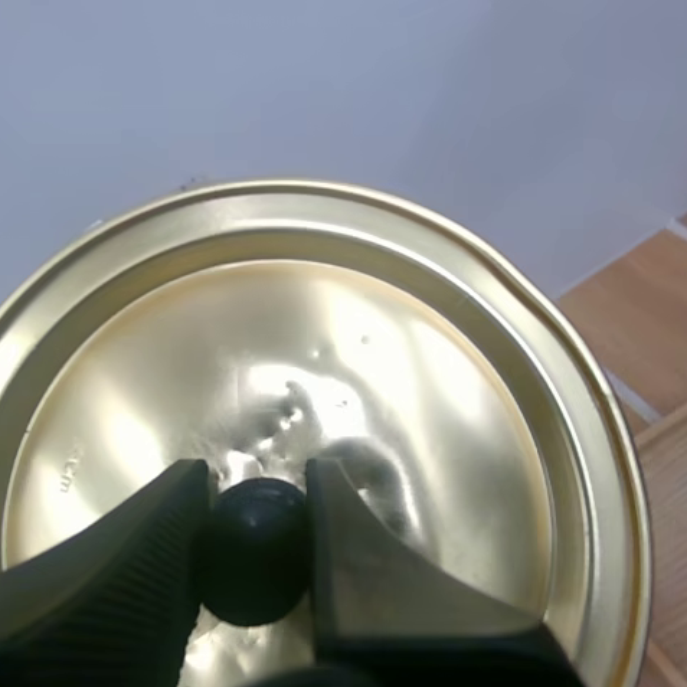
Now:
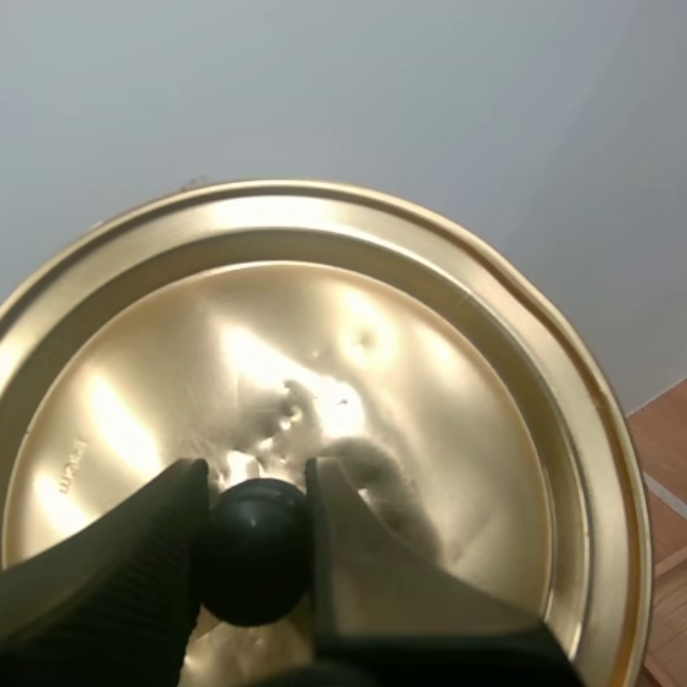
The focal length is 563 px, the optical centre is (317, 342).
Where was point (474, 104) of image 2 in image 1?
out of view
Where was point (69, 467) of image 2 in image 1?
moved
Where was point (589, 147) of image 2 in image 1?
out of view
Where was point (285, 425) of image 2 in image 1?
moved
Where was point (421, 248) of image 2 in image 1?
moved
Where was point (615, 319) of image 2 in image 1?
[584, 169]
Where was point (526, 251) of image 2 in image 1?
[499, 61]
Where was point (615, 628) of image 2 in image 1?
moved
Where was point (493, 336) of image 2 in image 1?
moved
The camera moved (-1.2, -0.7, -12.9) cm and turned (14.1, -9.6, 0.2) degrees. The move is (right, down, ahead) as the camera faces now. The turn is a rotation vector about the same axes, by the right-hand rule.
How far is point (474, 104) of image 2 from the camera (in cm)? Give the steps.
Match in image 1: out of view, so can't triangulate
Estimated depth ~ 38.3 cm
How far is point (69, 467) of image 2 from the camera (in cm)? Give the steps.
Match in image 1: it moved, so can't triangulate
Estimated depth ~ 14.3 cm
